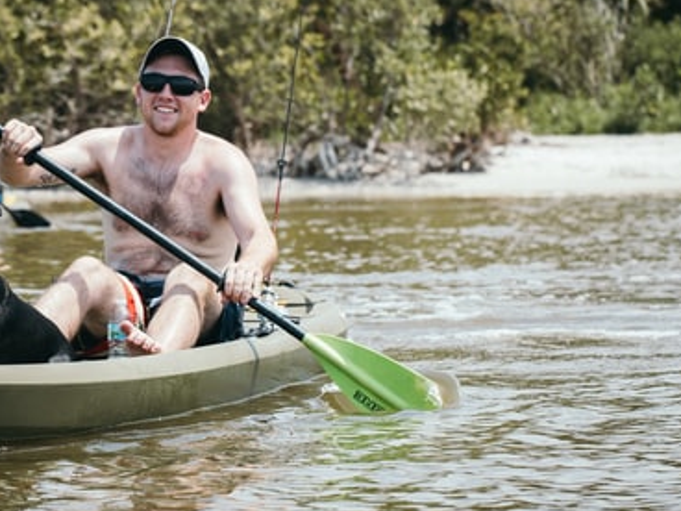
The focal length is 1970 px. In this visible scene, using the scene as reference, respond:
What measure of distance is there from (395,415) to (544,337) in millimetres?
2550

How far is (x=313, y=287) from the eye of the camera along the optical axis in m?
13.3

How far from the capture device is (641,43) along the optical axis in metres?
34.4

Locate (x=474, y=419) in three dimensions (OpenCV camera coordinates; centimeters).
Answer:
(53, 65, 785)

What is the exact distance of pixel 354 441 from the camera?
743 centimetres

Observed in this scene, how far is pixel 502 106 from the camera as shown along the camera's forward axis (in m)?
28.2

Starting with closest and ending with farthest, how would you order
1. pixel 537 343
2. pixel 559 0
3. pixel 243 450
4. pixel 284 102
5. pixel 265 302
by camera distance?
pixel 243 450 < pixel 265 302 < pixel 537 343 < pixel 284 102 < pixel 559 0

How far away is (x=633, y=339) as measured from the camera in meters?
10.3

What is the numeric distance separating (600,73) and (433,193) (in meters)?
9.58

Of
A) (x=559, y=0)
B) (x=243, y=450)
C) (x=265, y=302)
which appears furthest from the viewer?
(x=559, y=0)

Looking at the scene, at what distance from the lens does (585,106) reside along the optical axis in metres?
32.6

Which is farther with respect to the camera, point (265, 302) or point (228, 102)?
point (228, 102)

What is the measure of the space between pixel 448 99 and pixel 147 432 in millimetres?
19445

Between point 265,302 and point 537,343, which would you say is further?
point 537,343

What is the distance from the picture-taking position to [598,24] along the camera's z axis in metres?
33.7

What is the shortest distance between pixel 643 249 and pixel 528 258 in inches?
49.3

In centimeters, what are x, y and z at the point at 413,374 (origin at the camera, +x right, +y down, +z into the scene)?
(30, 49, 812)

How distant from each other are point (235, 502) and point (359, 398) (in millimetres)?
1948

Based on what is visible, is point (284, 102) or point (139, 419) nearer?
point (139, 419)

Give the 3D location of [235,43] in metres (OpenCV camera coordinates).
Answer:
(-1.43, -2.91, 26.91)

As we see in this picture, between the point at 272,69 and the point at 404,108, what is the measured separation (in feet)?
6.16

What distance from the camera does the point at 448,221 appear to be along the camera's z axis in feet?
65.1

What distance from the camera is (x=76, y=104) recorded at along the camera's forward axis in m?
27.9
